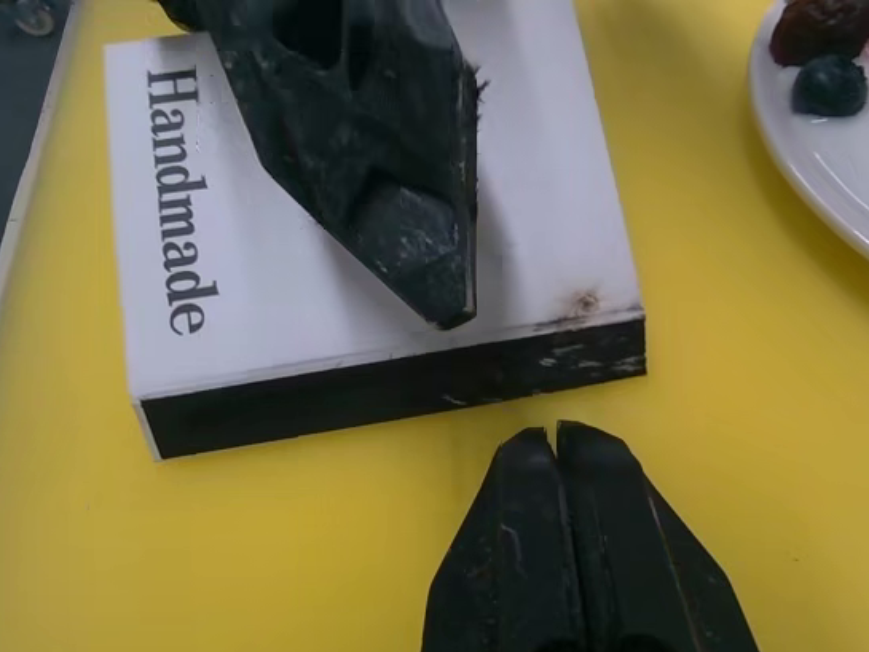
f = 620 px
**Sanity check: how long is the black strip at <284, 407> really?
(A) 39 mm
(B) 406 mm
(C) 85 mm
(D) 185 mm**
(C)

